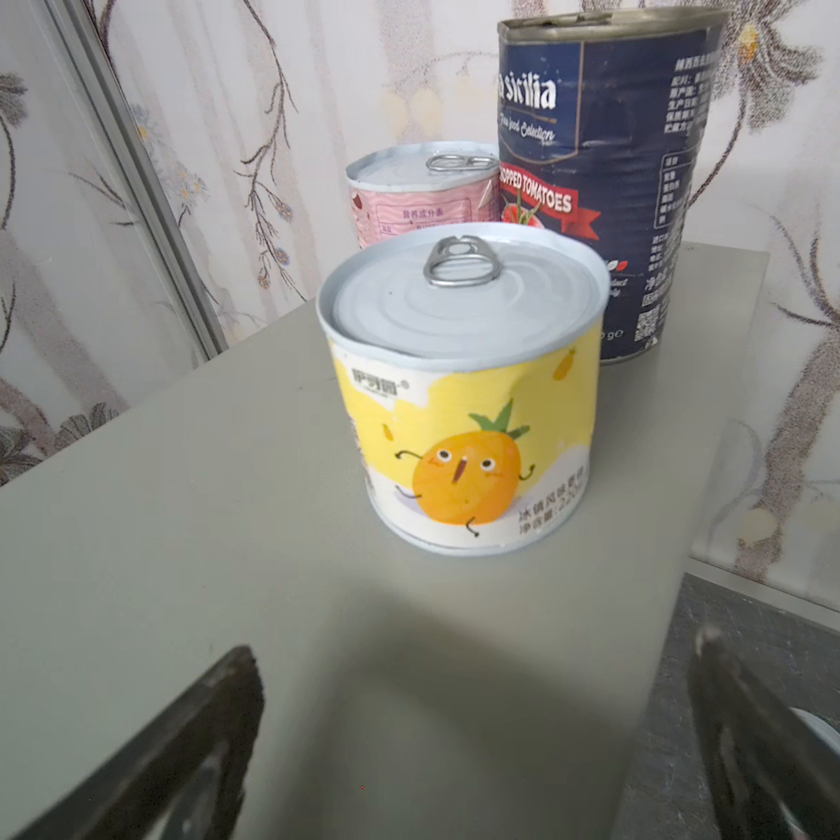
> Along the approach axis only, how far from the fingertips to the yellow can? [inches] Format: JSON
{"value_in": 1.2}
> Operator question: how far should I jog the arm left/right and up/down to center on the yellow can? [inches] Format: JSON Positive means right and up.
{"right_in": 0.0, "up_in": 1.6}
